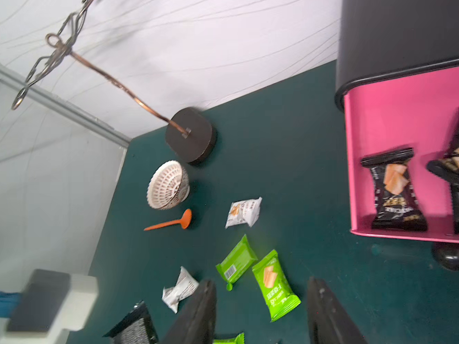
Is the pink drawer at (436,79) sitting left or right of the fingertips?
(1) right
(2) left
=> 1
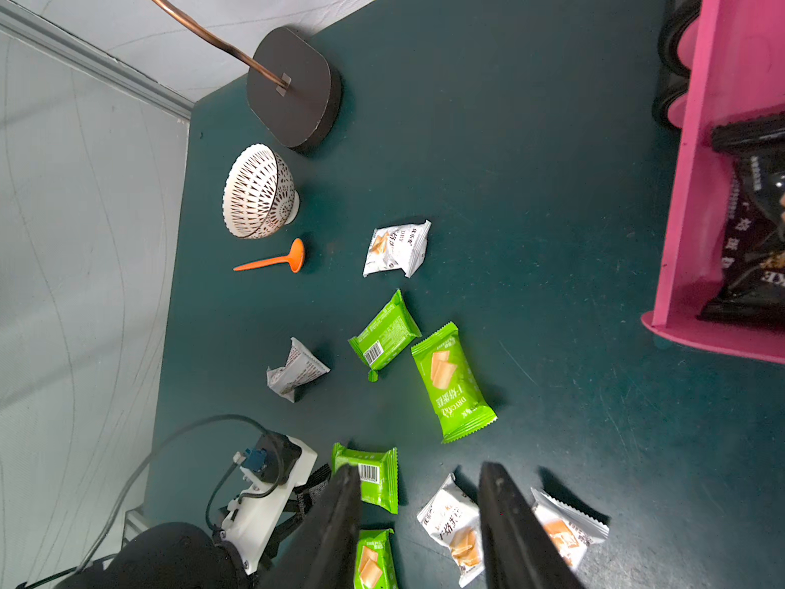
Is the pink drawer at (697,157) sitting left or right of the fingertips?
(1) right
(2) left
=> 1
